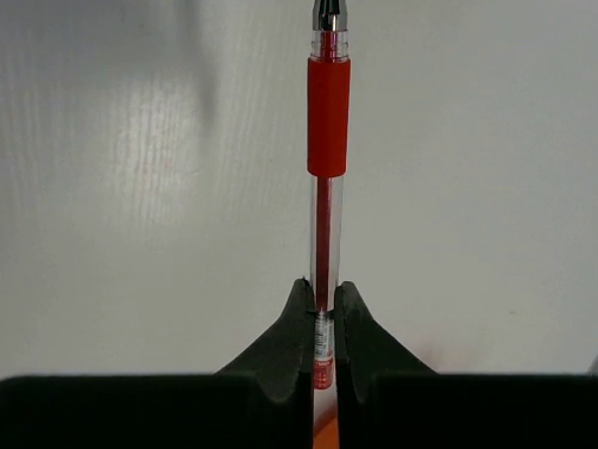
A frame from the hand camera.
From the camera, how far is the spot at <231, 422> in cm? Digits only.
3.3
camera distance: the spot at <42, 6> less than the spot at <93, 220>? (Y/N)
Y
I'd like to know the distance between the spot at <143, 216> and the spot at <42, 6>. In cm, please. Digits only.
11.1
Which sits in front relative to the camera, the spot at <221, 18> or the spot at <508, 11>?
spot at <221, 18>
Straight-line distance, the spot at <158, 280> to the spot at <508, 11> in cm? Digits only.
27.5
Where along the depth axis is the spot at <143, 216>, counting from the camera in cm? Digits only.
26.9
